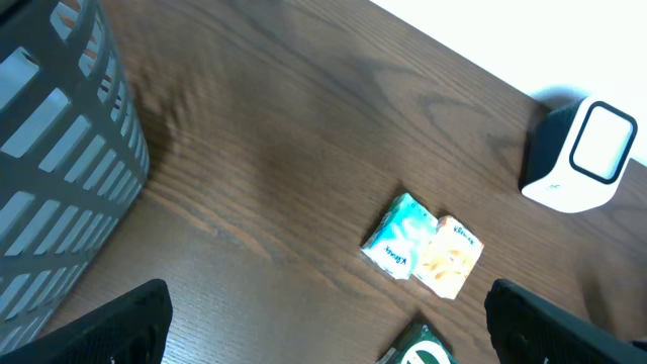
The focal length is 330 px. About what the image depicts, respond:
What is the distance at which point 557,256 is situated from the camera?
0.42 metres

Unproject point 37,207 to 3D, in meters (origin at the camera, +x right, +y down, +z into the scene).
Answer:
(-0.137, 0.012, 0.155)

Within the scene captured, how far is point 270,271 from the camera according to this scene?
32.1 cm

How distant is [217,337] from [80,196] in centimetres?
17.5

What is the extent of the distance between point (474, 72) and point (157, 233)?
0.44m

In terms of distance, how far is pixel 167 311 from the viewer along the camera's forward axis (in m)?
0.10

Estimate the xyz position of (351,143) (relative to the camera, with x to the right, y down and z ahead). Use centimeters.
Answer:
(2.9, -4.5, 37.7)

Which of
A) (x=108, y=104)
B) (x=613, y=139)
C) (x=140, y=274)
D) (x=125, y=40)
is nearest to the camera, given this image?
(x=108, y=104)

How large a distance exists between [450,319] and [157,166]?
13.60 inches

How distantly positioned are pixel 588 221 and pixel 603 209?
0.116 ft

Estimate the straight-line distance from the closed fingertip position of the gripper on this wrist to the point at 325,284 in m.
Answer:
0.25

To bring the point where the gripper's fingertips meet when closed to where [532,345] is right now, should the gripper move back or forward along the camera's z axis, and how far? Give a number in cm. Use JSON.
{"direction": "back", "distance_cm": 2.5}

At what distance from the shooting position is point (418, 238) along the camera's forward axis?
0.33 meters

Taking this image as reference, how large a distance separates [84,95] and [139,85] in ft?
0.69

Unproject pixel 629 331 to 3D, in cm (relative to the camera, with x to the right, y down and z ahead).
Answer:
(39.0, 19.1, 41.9)

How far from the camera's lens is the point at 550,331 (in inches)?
2.61

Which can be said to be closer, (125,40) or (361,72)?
(125,40)

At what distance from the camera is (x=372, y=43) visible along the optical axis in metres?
0.42

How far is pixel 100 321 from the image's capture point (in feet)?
0.23

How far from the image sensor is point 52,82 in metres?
0.12

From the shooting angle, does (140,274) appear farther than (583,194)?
No

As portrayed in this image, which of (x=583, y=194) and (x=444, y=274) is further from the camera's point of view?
(x=583, y=194)

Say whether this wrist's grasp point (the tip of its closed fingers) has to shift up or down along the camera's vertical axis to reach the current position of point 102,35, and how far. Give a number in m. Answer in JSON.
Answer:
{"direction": "up", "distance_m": 0.102}

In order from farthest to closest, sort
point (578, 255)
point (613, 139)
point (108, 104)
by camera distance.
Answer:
point (578, 255)
point (613, 139)
point (108, 104)

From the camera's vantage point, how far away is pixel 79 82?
0.452ft

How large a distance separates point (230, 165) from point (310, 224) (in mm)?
102

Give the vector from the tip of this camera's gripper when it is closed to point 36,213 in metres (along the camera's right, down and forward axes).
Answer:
(-0.138, -0.019, 0.061)
